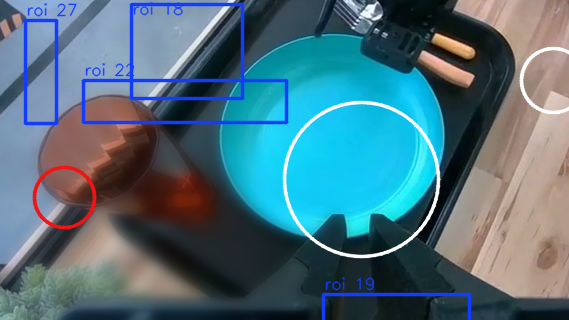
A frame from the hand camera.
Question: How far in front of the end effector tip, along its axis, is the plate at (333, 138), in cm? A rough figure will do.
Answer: 30 centimetres

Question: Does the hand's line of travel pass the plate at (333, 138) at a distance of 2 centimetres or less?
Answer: no

